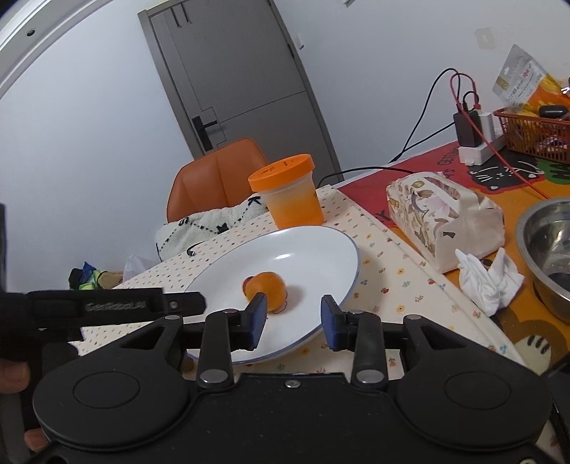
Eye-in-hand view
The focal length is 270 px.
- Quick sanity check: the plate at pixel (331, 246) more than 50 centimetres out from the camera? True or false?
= false
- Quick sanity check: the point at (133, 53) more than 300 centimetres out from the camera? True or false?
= false
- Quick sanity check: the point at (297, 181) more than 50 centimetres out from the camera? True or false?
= false
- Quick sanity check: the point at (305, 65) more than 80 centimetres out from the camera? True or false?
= true
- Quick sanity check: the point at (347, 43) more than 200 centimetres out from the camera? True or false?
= false
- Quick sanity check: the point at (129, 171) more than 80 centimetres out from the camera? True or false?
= true
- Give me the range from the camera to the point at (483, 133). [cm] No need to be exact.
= 38
